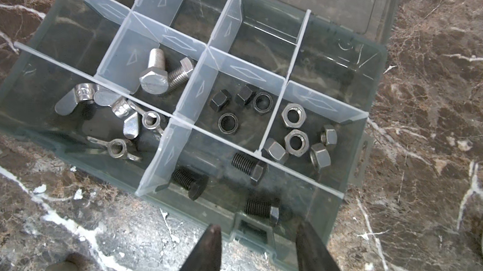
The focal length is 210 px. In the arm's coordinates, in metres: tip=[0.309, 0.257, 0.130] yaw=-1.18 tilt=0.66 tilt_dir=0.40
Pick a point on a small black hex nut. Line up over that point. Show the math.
Small black hex nut: pixel (221, 98)
Going straight down, the gripper lands at: (258, 193)
Gap right in the picture ≈ -0.036 m
Gap up in the picture ≈ 0.087 m
Picture right, in the arm's axes = (cos(yaw), sin(yaw)) = (cos(-1.18), sin(-1.18)) = (0.381, -0.925)
Picture up, in the arm's axes = (-sin(yaw), cos(yaw)) = (0.925, 0.381)
Move = gap right × picture right + gap up × picture up = -0.036 × (0.381, -0.925) + 0.087 × (0.925, 0.381) = (0.067, 0.066) m
Target = tip + move = (0.309, 0.257) + (0.067, 0.066) = (0.376, 0.323) m
Distance to move = √(0.067² + 0.066²) = 0.094 m
Lined up before moving (within 0.02 m)? 0.094 ≥ 0.02, so no
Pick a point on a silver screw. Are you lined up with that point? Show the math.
Silver screw: pixel (179, 75)
Going straight down, the gripper lands at: (258, 193)
Gap right in the picture ≈ -0.079 m
Gap up in the picture ≈ 0.110 m
Picture right, in the arm's axes = (cos(yaw), sin(yaw)) = (cos(-1.18), sin(-1.18)) = (0.381, -0.925)
Picture up, in the arm's axes = (-sin(yaw), cos(yaw)) = (0.925, 0.381)
Move = gap right × picture right + gap up × picture up = -0.079 × (0.381, -0.925) + 0.110 × (0.925, 0.381) = (0.072, 0.115) m
Target = tip + move = (0.309, 0.257) + (0.072, 0.115) = (0.381, 0.372) m
Distance to move = √(0.072² + 0.115²) = 0.136 m
Lined up (within 0.02 m)? 0.136 ≥ 0.02, so no
